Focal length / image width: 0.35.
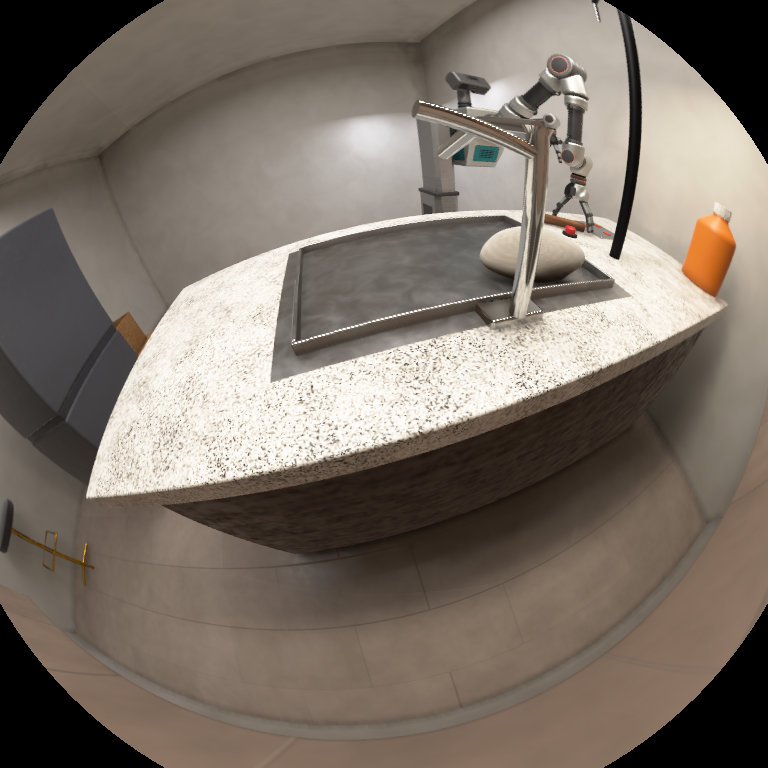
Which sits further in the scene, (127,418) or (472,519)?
(472,519)

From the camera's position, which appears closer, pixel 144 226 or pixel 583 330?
pixel 583 330

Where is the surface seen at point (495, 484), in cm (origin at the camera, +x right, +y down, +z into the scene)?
(34.9, 31.5, 74.5)

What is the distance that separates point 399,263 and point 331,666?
1.38 m

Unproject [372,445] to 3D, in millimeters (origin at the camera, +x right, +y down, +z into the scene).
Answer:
(-12, 62, 264)

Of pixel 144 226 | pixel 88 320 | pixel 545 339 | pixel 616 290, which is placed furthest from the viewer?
pixel 144 226

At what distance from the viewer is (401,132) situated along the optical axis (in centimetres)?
229.3

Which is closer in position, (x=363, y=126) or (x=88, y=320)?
(x=88, y=320)

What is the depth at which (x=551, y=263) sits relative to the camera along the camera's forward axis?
391 mm

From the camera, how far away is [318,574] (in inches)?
34.75

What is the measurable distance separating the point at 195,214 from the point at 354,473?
3.91 meters

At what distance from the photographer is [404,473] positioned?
0.46 meters

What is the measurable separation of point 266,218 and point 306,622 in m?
3.92

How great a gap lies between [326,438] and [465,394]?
0.523 feet

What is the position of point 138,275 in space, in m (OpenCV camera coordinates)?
(-3.486, -1.541, 2.410)

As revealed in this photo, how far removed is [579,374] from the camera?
0.28m

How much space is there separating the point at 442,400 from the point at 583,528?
1.15 metres

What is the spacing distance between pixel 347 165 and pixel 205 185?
6.047 ft

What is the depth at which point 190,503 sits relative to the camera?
39.5cm

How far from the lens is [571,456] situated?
2.875ft

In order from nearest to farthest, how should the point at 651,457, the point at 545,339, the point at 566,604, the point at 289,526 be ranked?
the point at 545,339 → the point at 289,526 → the point at 566,604 → the point at 651,457

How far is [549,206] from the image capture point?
1.38 m

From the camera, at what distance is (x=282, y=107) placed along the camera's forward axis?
172.7 cm
